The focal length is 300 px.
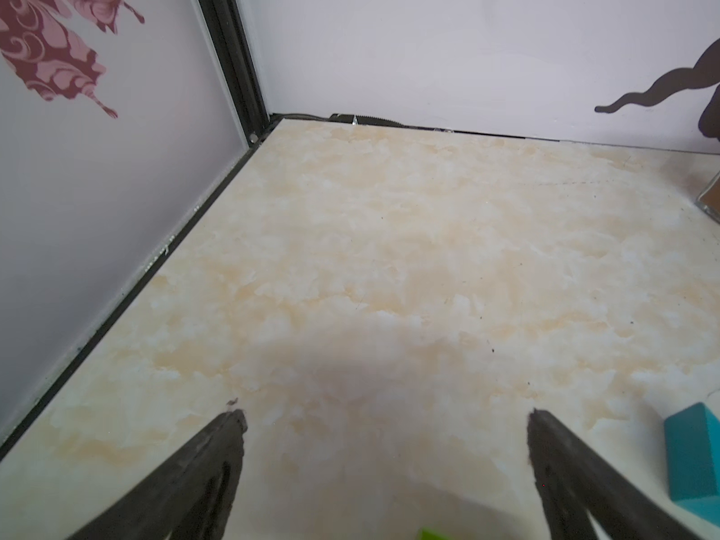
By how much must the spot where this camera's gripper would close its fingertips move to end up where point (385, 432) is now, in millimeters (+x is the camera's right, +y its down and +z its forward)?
(9, 38, 75)

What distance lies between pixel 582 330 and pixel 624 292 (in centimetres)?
5.5

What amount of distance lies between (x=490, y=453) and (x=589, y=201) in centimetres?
24.8

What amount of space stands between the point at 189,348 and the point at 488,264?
226 millimetres

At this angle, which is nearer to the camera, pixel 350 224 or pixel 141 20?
pixel 350 224

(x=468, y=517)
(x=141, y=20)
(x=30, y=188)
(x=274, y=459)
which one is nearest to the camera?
(x=468, y=517)

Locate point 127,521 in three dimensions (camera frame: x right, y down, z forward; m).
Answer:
(-0.045, 0.046, 0.064)

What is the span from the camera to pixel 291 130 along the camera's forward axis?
390mm

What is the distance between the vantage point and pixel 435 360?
0.19 meters

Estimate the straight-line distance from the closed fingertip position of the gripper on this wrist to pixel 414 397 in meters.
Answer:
0.09

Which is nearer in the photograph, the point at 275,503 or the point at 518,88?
the point at 275,503

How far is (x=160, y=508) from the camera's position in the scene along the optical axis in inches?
2.81

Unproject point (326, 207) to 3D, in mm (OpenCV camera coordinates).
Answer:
(-31, -57, 292)

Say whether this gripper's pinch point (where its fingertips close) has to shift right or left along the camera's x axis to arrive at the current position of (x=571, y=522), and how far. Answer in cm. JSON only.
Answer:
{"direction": "right", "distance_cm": 4.8}

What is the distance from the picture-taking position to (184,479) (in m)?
0.08

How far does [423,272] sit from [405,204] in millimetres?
81

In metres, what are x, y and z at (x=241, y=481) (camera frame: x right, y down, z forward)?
(-0.060, 0.102, 0.163)

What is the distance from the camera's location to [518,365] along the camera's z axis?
189mm

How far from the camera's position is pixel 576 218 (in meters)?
0.27

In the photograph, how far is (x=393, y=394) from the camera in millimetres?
184

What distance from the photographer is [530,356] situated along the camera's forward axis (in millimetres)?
191

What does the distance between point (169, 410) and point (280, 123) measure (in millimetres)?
337

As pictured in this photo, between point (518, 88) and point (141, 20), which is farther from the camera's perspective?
point (518, 88)

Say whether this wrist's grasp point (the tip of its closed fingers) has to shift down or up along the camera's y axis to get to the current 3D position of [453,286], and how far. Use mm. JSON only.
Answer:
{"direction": "up", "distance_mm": 35}

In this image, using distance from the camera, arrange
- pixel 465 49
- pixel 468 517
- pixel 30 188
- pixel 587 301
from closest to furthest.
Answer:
pixel 468 517, pixel 587 301, pixel 30 188, pixel 465 49

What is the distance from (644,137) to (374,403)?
1.487 feet

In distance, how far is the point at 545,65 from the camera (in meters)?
0.34
